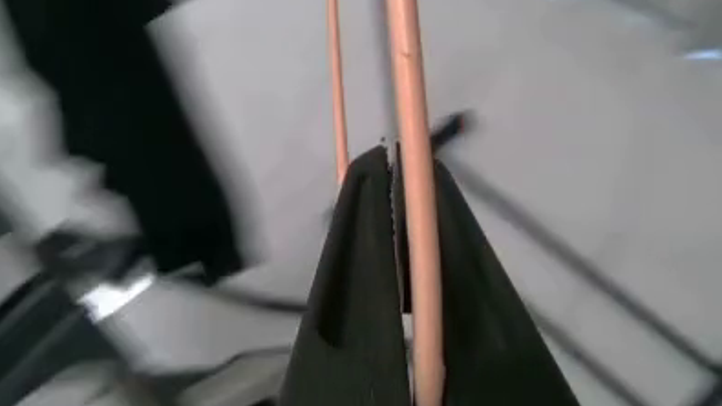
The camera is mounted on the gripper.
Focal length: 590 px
Measure the surface at x=715, y=222 to the surface at x=529, y=262, straight line. [m]
Answer: 0.39 metres
If I drew a straight line from the surface at x=587, y=194 to the surface at x=134, y=280, how long would it be in m?
Answer: 0.98 metres
In terms of depth, which comes first from the camera: the surface at x=666, y=53 or the surface at x=134, y=280?
Answer: the surface at x=134, y=280
At what distance from the camera does the surface at x=715, y=222 appear in m?
Answer: 1.21 metres
